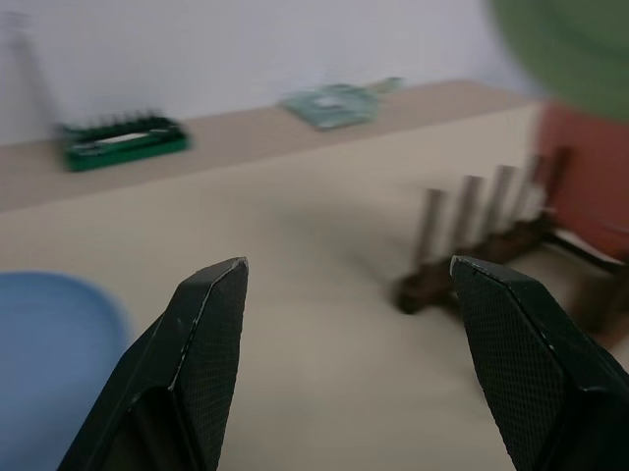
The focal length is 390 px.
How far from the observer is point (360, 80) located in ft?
2.44

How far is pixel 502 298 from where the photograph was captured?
0.08 m

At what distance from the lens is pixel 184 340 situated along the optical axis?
2.54 inches

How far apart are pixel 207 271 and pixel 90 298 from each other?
0.21 meters

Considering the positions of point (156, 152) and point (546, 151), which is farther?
point (156, 152)

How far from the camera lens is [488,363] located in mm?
83

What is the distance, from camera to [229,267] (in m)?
0.09

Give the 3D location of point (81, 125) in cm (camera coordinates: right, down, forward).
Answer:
(-33.0, -15.8, 54.2)

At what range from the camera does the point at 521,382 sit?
7.0 centimetres

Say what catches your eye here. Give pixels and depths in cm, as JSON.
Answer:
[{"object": "rack", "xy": [475, 249], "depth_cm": 31.6}]

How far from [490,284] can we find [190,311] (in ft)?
0.20

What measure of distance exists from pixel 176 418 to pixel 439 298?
0.835ft

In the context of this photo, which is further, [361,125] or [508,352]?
[361,125]

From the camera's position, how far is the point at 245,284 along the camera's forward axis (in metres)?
0.10

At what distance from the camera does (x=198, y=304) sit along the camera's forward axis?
0.07 m

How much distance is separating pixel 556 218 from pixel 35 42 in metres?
0.61

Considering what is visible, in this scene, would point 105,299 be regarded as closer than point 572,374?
No

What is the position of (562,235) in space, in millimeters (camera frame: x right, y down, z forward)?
(226, -1, 350)
